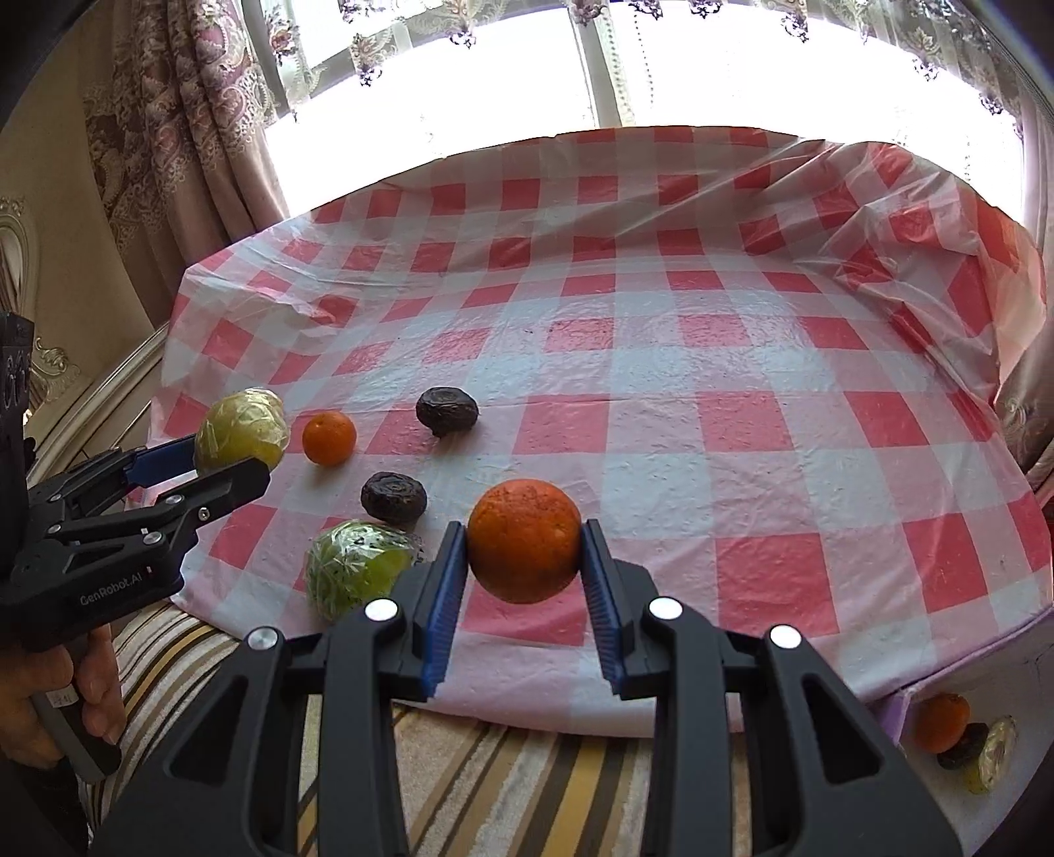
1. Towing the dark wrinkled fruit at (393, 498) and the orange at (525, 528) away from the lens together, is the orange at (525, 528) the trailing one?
yes
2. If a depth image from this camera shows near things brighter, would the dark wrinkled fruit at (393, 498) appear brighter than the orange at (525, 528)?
no
